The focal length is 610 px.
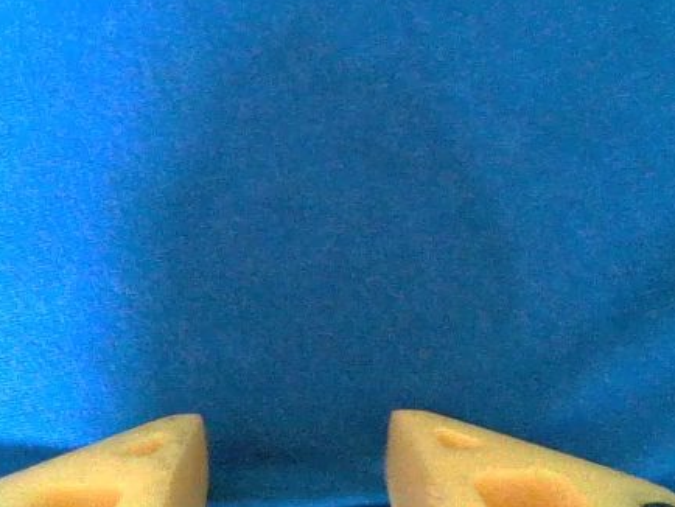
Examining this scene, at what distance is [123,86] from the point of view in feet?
0.28

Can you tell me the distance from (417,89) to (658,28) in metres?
0.03

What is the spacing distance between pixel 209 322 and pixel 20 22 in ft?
0.17

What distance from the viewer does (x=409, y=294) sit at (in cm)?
9.2

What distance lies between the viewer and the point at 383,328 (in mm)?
93

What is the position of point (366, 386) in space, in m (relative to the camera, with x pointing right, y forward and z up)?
(0.004, 0.096, -0.020)

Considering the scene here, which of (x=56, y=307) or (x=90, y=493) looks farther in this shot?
(x=56, y=307)

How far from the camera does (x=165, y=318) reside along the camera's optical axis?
0.309ft

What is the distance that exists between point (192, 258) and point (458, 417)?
0.05m

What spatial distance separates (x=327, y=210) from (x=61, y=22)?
48 mm

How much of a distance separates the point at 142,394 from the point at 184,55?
0.176ft

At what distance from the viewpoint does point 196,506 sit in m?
0.08

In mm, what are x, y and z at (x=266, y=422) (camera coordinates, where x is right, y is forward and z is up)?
(-11, 98, -27)

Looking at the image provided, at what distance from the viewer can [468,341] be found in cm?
9.3

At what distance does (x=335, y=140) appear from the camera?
0.09m

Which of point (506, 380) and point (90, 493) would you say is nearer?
point (90, 493)

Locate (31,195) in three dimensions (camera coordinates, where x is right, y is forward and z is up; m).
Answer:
(-0.048, 0.091, 0.009)

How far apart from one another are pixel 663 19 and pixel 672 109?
0.040 feet

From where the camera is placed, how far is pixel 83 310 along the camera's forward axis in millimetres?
95

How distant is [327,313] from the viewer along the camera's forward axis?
0.09 meters
